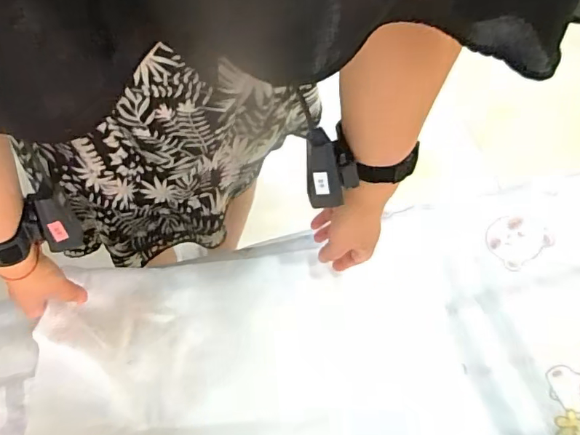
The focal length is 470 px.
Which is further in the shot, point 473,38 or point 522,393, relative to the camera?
point 522,393

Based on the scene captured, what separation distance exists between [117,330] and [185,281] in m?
0.11

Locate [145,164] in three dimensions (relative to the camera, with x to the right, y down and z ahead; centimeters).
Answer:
(-19.4, -7.0, 61.2)

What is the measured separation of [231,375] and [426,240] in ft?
1.12

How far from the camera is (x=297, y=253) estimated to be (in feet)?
2.14

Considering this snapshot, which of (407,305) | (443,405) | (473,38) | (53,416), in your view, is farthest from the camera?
(407,305)

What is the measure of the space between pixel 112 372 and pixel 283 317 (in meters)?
0.23

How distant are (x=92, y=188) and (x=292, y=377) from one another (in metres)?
0.38

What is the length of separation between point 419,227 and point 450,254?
0.197 feet

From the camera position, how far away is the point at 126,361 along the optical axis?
1.791ft

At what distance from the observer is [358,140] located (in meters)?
0.43

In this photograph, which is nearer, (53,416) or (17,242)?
(17,242)

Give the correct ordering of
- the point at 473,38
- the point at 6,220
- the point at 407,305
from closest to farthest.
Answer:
the point at 473,38, the point at 6,220, the point at 407,305

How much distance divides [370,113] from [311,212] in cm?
78.0

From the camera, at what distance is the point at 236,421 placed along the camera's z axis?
526 millimetres

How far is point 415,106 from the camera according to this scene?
15.49 inches

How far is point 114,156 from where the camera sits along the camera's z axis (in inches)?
23.00

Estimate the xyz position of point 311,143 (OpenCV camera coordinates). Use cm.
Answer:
(1.7, -6.3, 43.0)

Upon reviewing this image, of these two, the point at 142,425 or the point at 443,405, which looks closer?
the point at 142,425

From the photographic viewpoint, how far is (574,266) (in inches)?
27.01

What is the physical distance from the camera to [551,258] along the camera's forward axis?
68.9 cm

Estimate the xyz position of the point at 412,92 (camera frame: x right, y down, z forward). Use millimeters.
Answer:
(89, -91, 381)

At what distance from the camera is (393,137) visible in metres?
0.42
